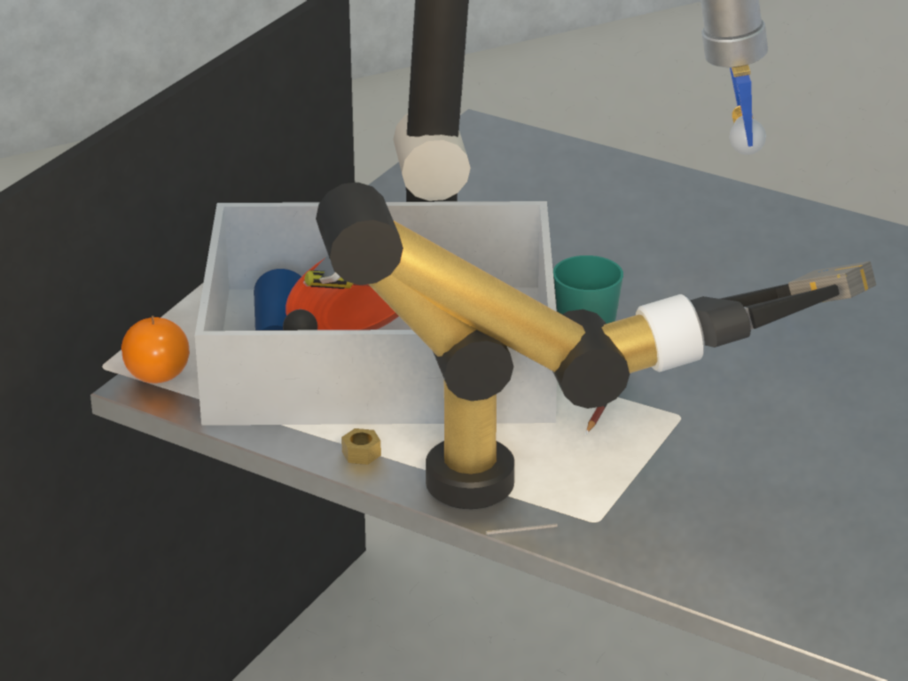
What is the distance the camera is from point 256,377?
8.195 ft

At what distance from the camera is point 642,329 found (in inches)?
92.15

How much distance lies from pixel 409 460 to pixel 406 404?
0.249 ft

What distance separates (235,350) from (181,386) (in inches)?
5.82

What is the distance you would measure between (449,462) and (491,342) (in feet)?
0.560

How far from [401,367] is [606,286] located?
0.290 metres

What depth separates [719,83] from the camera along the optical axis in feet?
17.312

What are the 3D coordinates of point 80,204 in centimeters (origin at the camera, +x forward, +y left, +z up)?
(281.4, 46.9, 17.1)

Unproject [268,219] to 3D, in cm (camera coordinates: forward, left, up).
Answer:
(272.3, 22.6, 14.7)

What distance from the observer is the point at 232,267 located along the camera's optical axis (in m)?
2.759

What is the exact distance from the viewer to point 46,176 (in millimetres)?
2739

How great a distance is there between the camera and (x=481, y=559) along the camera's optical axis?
12.311 feet

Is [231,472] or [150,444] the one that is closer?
[150,444]

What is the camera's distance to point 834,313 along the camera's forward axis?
8.959 ft

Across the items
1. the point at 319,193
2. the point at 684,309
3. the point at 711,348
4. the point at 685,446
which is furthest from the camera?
the point at 319,193

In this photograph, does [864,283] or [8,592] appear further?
[8,592]

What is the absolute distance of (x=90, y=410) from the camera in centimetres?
296.0
